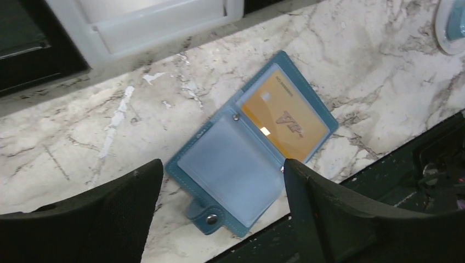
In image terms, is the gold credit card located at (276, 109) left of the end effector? No.
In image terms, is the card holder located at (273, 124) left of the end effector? No.
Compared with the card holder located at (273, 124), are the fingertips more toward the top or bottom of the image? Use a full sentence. The fingertips are nearer the bottom of the image than the card holder located at (273, 124).
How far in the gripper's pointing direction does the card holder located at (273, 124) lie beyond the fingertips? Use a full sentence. The remaining forward travel before the fingers are even with the card holder located at (273, 124) is 7.2 centimetres.
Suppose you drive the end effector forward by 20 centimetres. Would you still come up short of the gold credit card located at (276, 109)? No.
